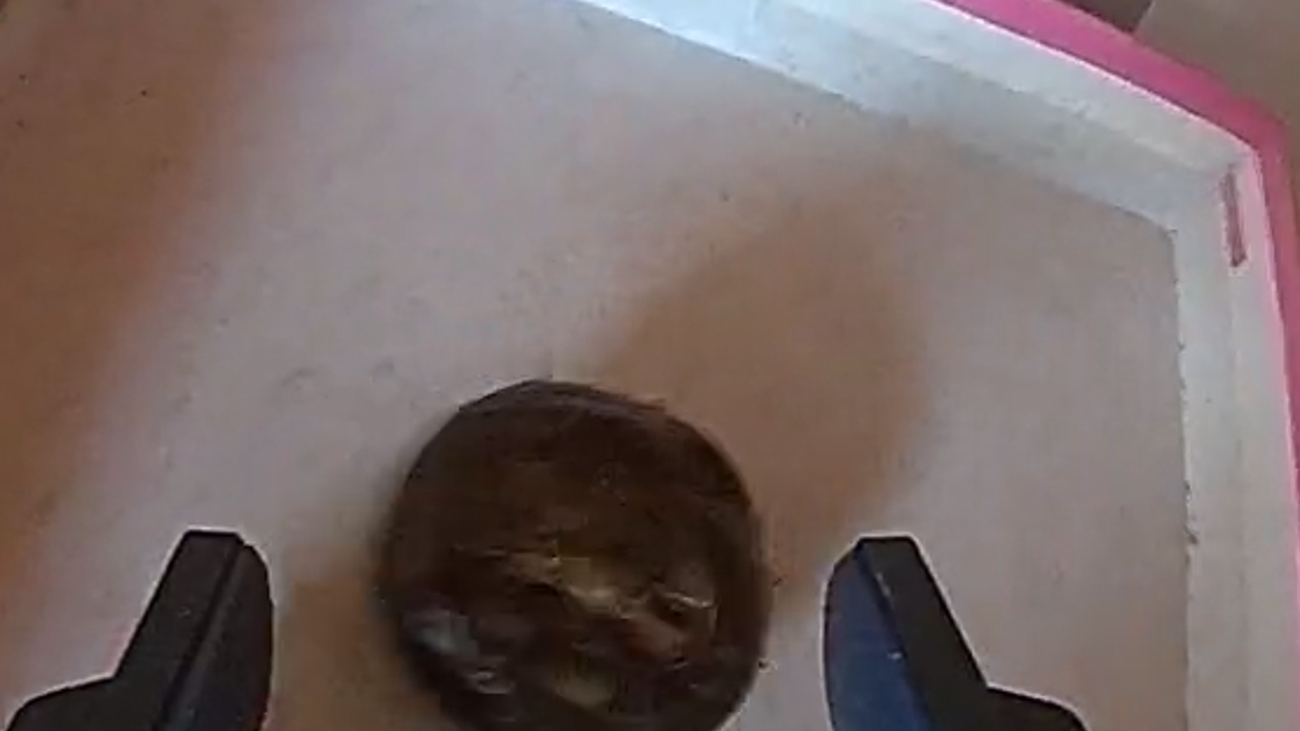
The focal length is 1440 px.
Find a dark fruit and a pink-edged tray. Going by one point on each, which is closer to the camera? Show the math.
Dark fruit: at (572, 582), depth ~ 14.0 cm
Pink-edged tray: at (350, 85), depth ~ 20.4 cm
Comparison: 14.0 < 20.4
Answer: dark fruit
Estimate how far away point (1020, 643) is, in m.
0.181
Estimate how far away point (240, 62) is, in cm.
20.1
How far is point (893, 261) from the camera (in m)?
0.213
